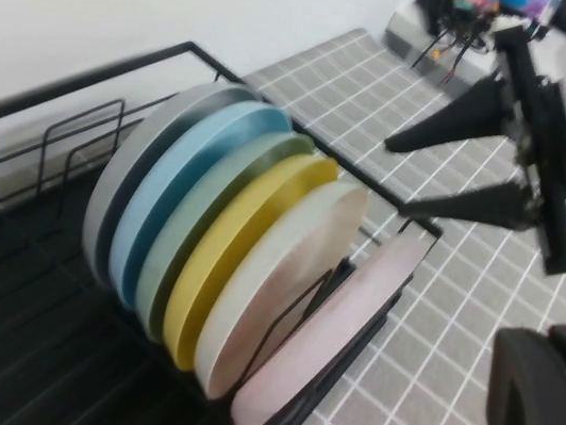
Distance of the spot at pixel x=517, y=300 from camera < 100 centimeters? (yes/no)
Yes
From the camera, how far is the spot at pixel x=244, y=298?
Seen from the camera, the spot at pixel x=244, y=298 lies at a depth of 38 centimeters.
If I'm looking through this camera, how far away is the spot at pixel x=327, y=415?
The range from the camera to the spot at pixel x=327, y=415 is 49 centimeters.
